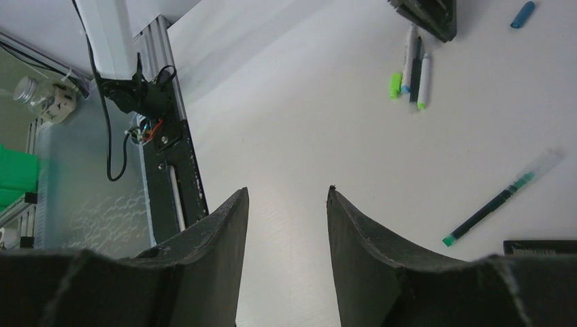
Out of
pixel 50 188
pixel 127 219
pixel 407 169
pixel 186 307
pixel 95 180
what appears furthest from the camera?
pixel 50 188

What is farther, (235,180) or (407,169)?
(235,180)

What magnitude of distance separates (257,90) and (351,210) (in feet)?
1.455

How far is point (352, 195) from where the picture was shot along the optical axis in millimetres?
387

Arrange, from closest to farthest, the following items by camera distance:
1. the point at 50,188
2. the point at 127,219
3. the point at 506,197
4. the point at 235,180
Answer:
the point at 506,197
the point at 235,180
the point at 127,219
the point at 50,188

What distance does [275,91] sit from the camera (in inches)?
19.81

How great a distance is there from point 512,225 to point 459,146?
3.94 inches

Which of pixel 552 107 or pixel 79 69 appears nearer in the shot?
pixel 552 107

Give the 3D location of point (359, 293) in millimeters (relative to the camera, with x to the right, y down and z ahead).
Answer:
(19, 36, 81)

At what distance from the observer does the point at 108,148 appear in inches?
24.86

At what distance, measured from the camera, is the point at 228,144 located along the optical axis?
1.690ft

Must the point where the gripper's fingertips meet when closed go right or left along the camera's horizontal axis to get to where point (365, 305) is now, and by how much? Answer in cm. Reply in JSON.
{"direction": "right", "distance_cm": 2.1}

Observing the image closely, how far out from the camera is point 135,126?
65.2 cm

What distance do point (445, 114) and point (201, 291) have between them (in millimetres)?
377

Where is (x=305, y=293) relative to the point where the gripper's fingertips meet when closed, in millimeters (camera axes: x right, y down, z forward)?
(20, 150, 226)

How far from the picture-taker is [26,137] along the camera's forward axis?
90.3cm

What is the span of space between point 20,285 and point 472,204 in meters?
0.373

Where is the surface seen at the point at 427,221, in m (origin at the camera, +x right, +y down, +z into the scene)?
(0.158, 0.067, 0.337)

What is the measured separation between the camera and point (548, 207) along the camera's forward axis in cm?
29.2

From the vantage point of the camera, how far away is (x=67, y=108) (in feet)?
2.605

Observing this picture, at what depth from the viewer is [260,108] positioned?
50.8 centimetres

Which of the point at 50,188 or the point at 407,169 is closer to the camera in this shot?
the point at 407,169

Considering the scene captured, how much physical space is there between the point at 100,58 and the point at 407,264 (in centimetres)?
53.3

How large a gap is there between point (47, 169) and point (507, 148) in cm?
100.3

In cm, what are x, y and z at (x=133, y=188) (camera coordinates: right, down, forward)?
(-32.0, 5.0, 59.1)

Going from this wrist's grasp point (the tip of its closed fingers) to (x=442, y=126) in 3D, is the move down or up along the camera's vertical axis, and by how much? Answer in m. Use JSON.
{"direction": "up", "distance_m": 0.063}

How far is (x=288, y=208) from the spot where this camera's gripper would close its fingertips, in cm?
27.8
